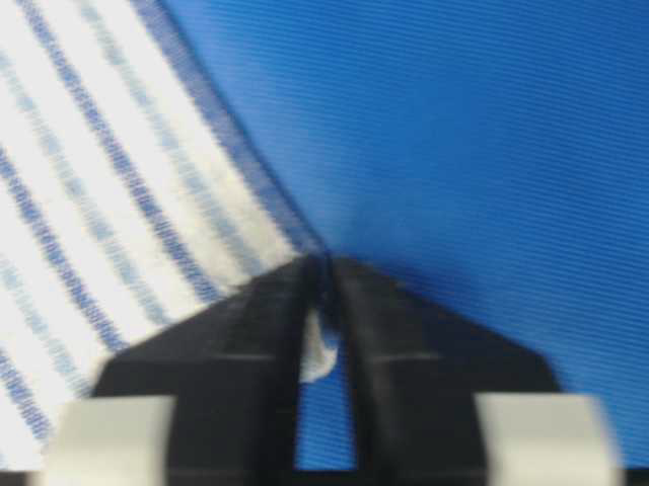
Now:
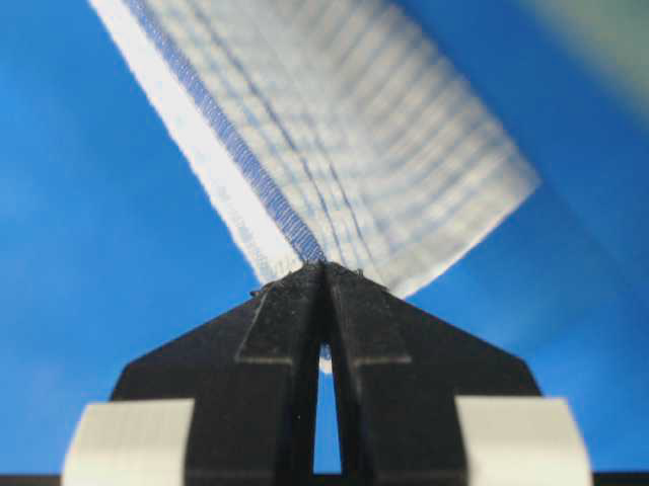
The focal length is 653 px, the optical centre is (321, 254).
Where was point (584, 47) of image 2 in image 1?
out of view
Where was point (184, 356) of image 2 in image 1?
on the gripper
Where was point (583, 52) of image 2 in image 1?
out of view
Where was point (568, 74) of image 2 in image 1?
out of view
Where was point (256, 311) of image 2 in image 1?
on the gripper
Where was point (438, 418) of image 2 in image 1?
on the gripper
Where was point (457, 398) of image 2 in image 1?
on the gripper
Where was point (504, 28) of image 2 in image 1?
out of view
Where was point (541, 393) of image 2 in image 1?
on the gripper
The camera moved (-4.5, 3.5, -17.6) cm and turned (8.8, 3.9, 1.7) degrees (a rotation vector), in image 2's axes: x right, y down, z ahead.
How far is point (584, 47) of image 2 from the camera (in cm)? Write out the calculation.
Same point in image 1: out of view, so can't triangulate
Estimated depth ≈ 36.4 cm
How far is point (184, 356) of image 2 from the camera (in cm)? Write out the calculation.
Same point in image 1: it moves with the camera, so can't triangulate
Estimated depth ≈ 8.7 cm
